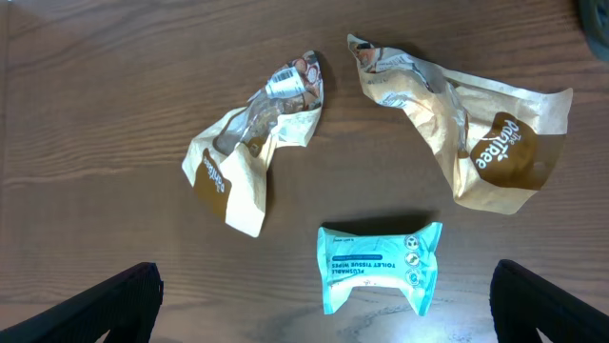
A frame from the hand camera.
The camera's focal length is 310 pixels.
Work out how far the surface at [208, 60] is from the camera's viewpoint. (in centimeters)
42.1 cm
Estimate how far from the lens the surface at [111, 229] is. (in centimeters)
44.7 cm
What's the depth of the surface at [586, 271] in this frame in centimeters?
27.4 cm
